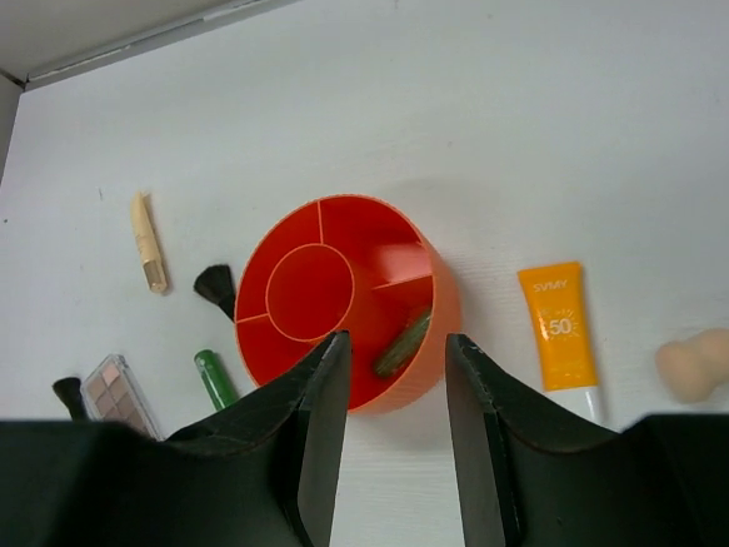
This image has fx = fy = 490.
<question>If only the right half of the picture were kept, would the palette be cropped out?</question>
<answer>yes</answer>
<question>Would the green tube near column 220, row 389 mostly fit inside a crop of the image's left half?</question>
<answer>yes</answer>
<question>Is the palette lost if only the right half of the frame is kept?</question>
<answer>yes</answer>
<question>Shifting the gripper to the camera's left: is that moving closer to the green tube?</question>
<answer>yes</answer>
